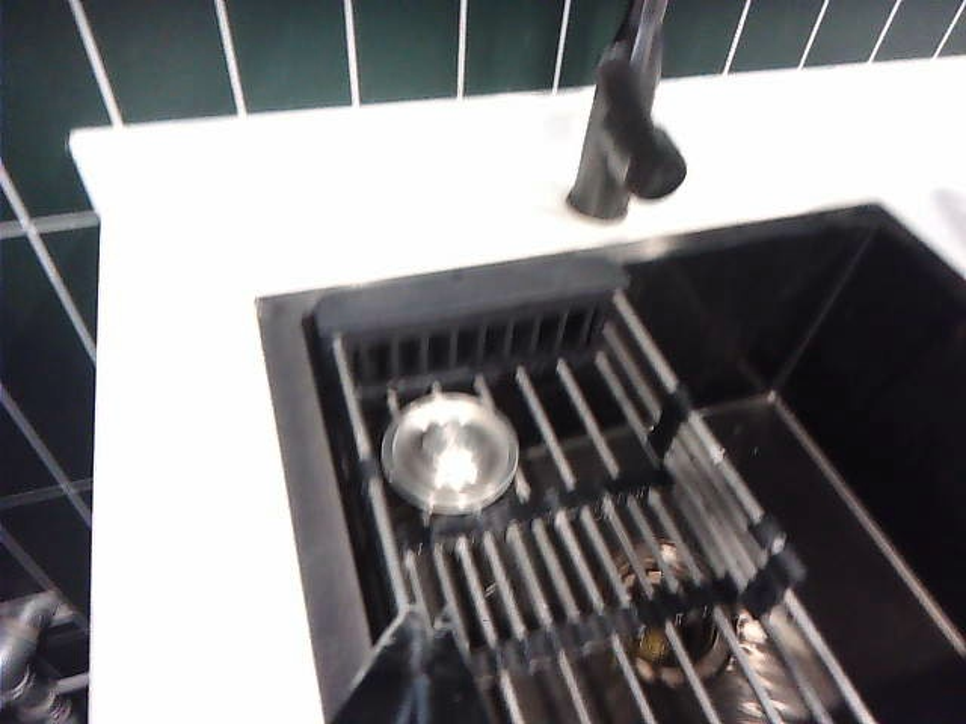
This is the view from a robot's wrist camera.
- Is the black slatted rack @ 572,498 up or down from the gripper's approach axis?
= down
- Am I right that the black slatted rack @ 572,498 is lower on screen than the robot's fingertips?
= No.
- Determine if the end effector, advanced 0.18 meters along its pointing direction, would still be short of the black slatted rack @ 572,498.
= Yes.
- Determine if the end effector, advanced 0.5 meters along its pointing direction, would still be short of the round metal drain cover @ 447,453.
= No.
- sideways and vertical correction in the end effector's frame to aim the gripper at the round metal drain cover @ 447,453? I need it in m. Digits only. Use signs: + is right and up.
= (-0.024, -0.178)
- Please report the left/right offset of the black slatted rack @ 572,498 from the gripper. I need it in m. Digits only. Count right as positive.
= +0.055
